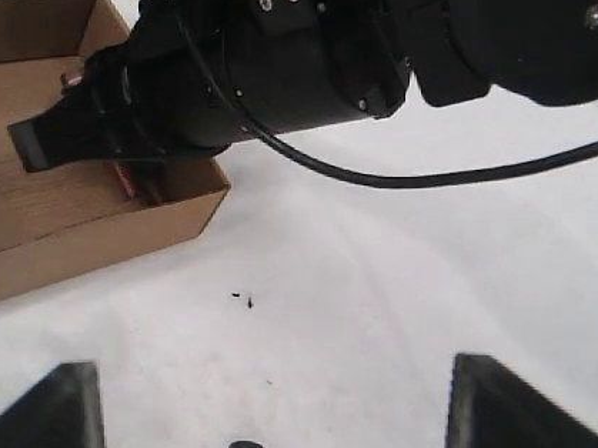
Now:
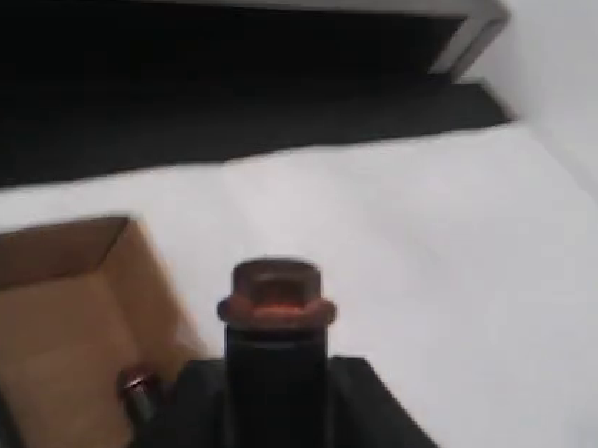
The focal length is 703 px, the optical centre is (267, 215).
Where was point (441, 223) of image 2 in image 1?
hidden
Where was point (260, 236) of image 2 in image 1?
hidden
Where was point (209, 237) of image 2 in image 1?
hidden
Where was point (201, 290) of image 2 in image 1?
hidden
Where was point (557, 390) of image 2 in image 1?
[435, 153]
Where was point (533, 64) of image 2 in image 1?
out of view
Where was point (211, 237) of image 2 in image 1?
hidden
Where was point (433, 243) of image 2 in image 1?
hidden
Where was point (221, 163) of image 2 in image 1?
out of view
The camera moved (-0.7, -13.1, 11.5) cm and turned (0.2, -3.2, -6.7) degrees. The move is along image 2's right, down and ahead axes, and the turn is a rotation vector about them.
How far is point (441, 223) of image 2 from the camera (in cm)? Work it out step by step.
In image 1: hidden, so can't triangulate
Depth by eye ≈ 45.8 cm
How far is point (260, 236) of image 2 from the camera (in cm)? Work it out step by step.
In image 1: hidden, so can't triangulate
Depth by eye ≈ 38.7 cm
